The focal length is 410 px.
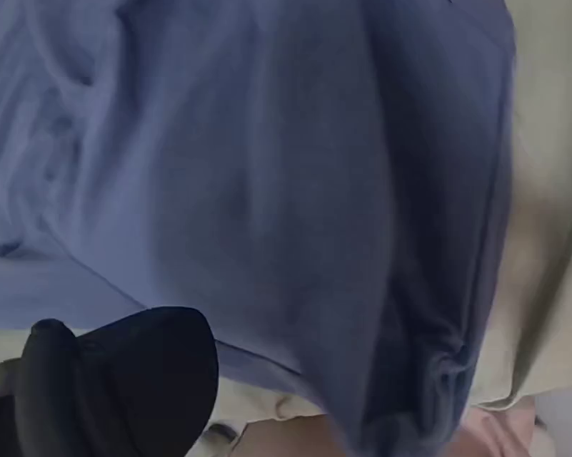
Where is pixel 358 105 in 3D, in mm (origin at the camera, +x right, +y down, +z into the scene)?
(28, -49, 156)

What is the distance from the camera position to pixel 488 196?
10.5 cm

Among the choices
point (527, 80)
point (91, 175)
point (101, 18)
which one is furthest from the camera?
point (101, 18)

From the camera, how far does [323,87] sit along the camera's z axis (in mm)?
172

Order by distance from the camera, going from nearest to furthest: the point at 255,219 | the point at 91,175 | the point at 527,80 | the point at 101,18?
the point at 527,80
the point at 255,219
the point at 91,175
the point at 101,18

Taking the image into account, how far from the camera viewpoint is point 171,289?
0.216m

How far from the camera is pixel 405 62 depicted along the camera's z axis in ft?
0.387

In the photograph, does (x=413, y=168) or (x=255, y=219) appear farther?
(x=255, y=219)

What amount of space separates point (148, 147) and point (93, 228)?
9.1 cm

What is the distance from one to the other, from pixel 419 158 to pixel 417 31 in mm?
42

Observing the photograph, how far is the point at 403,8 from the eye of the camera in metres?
0.117

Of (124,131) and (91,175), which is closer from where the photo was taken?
(124,131)

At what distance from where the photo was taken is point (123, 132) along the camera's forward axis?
199mm

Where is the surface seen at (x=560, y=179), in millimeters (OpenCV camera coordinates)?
(76, -11, 95)

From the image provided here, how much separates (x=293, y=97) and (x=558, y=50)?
0.117 m

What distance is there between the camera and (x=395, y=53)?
0.397 ft

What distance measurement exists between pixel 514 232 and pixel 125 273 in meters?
0.217

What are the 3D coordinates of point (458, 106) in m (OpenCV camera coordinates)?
(0.051, -0.036, 0.108)

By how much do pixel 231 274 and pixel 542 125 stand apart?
0.131 metres

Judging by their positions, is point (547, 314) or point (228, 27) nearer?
point (547, 314)

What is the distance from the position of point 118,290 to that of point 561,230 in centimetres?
24.3

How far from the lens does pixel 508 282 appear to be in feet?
0.343

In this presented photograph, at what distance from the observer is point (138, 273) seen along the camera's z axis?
0.236 metres
